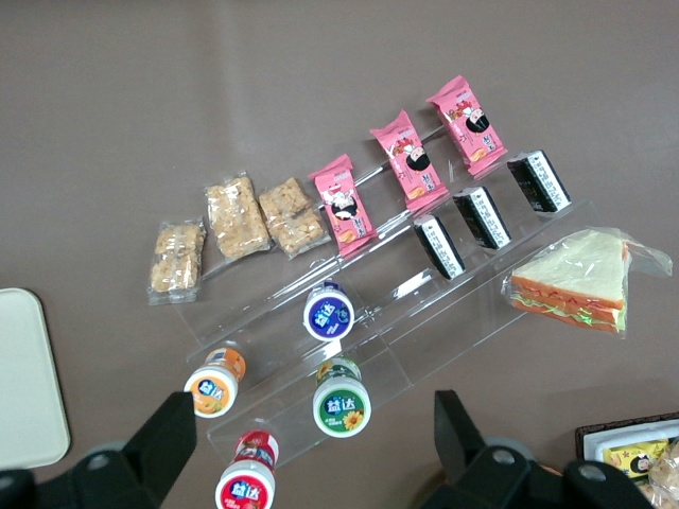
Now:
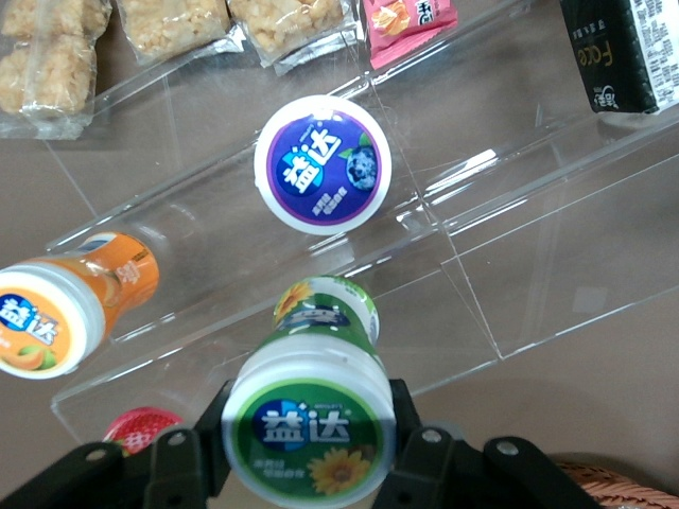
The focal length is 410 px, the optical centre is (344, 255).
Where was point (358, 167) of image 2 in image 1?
[341, 315]
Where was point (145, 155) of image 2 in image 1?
[221, 302]
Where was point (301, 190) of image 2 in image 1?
[322, 326]
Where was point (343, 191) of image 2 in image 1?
[337, 324]
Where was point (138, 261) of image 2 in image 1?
[238, 360]
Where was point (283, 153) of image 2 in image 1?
[314, 313]
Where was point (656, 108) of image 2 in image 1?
[450, 278]
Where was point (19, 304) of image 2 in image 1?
[208, 383]
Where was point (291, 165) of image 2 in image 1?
[317, 317]
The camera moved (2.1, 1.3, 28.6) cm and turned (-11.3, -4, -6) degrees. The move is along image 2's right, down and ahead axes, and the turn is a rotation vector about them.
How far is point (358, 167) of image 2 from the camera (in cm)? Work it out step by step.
Match in image 1: (341, 315)
Lens distortion: small
Without the rotation = (341, 315) rotated by (11.3, 4, 6) degrees = (368, 235)
Parallax in y = 235 − 167 = 68 px
Pixels from centre = 235 − 255 = -20 px
Depth = (focal length × move down − pixels from centre × move ahead) ÷ parallax = (410 × 1.3 − (-20) × 28.6) ÷ 68 = (533 − (-572)) ÷ 68 = 1105 ÷ 68 = 16.2 cm
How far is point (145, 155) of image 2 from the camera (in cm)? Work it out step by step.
Match in image 1: (221, 302)
Lens distortion: small
Without the rotation = (221, 302) rotated by (11.3, 4, 6) degrees = (252, 209)
Parallax in x = 252 − 145 = 107 px
Pixels from centre = 252 − 344 = -92 px
Depth = (focal length × move right − pixels from centre × move ahead) ÷ parallax = (410 × 2.1 − (-92) × 28.6) ÷ 107 = (861 − (-2631.2)) ÷ 107 = 3492.2 ÷ 107 = 32.6 cm
